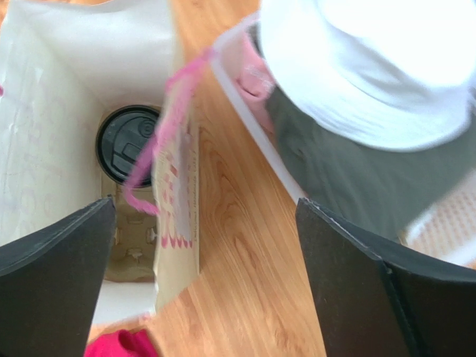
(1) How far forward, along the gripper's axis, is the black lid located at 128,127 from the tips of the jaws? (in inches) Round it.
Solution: Still 7 in.
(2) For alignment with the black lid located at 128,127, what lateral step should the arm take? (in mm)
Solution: For the black lid located at 128,127: 83 mm to the left.
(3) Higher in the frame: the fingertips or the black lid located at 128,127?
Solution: In the frame, the black lid located at 128,127 appears higher than the fingertips.
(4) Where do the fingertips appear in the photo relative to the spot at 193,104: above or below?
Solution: In the photo, the fingertips are below the spot at 193,104.
